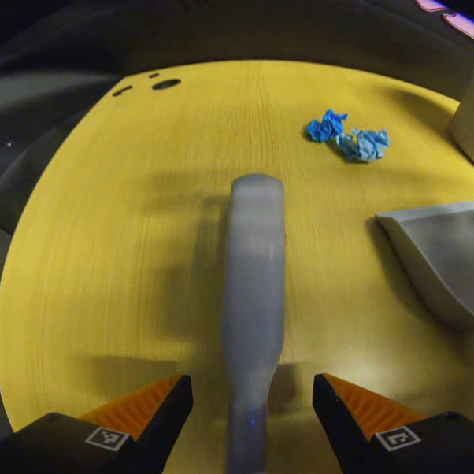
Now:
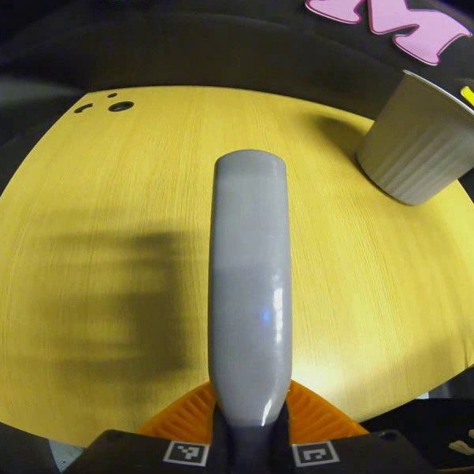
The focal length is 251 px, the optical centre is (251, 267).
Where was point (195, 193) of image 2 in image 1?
hidden
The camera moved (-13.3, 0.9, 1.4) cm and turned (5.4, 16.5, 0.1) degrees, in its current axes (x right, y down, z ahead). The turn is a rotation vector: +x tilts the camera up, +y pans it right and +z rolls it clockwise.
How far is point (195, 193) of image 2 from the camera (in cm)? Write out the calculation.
Same point in image 1: hidden, so can't triangulate
Depth ≈ 32.4 cm
